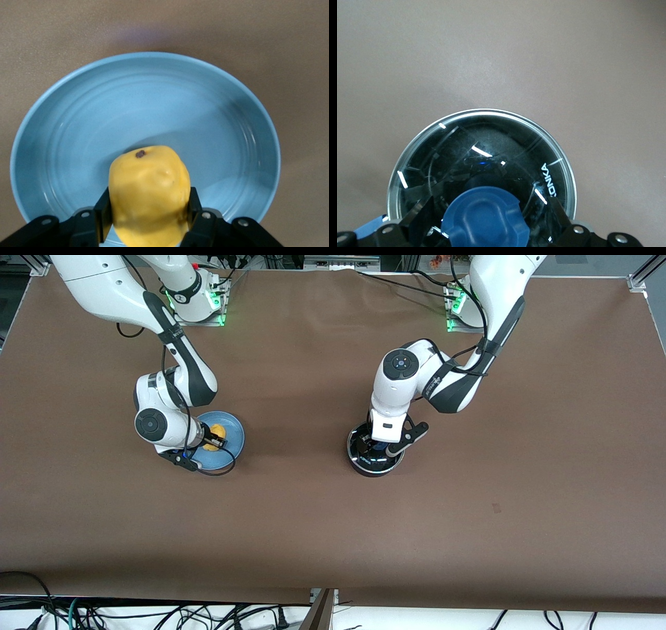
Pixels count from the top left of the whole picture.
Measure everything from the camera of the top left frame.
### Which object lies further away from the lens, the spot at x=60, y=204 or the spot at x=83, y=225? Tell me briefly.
Probably the spot at x=60, y=204.

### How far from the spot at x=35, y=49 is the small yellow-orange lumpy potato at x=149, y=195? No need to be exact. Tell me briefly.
roughly 12 centimetres

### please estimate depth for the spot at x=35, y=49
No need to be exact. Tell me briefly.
Around 13 centimetres.

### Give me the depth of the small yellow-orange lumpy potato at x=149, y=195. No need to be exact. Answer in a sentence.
I'd say 12 centimetres.

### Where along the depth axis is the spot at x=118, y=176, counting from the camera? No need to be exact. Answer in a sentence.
I'd estimate 13 centimetres.

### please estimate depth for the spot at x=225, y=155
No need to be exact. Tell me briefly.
17 centimetres or so.

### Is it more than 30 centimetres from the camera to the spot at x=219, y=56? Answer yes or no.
No

